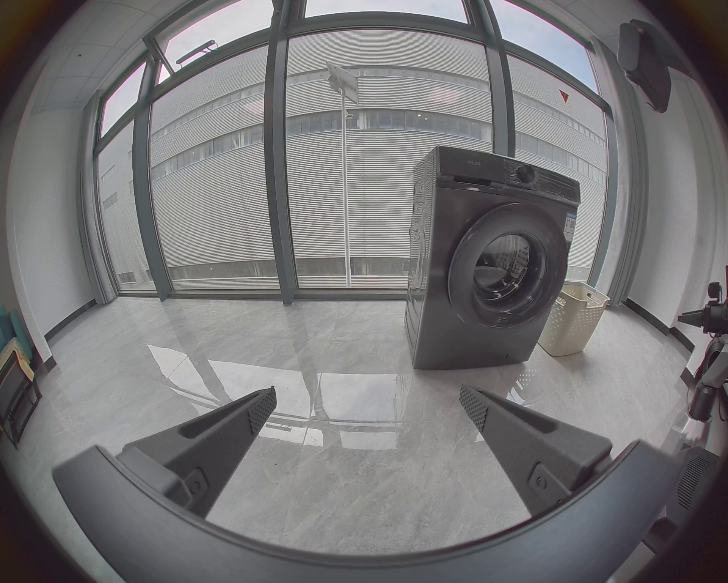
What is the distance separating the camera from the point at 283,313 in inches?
49.94

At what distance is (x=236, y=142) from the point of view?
40.71 inches

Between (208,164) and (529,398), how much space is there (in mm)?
2392

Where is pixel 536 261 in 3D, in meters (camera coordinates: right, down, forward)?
(0.633, -0.108, 0.566)

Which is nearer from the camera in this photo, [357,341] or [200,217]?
[357,341]

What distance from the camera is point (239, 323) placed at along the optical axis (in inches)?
45.33

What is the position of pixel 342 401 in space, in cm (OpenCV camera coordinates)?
(-7.5, 41.5, 67.6)

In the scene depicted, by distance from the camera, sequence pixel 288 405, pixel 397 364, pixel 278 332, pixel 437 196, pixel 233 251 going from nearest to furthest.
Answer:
pixel 437 196
pixel 288 405
pixel 397 364
pixel 278 332
pixel 233 251

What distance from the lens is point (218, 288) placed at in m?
1.54

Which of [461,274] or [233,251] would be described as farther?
[233,251]

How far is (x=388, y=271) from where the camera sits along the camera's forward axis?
1.43 meters

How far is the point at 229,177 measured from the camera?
1.15 m

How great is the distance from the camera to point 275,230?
3.822 ft

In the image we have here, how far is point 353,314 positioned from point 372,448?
32.24 inches

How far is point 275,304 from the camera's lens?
4.582 feet

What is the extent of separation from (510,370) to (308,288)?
1404mm

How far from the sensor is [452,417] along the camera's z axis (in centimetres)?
58.8

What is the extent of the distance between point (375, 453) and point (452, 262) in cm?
63.4

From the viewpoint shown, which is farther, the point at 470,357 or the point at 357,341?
the point at 357,341

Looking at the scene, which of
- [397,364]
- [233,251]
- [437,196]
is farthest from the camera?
[233,251]

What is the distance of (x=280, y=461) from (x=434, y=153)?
40.27 inches

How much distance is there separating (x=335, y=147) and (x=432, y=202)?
36.73 inches

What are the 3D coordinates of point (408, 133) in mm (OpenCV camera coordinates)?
(286, -994, 1013)
